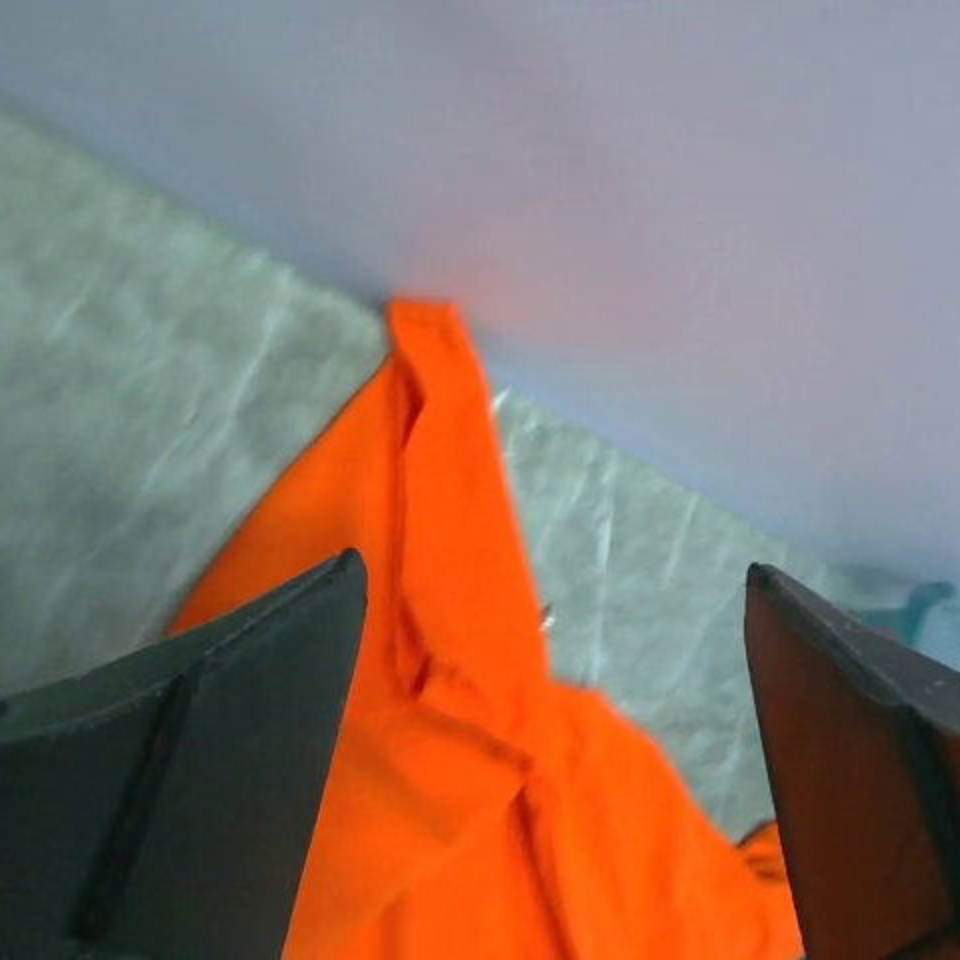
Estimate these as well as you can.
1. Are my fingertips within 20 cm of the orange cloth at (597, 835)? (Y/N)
N
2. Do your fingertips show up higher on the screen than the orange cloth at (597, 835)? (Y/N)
Y
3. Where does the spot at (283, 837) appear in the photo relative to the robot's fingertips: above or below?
below
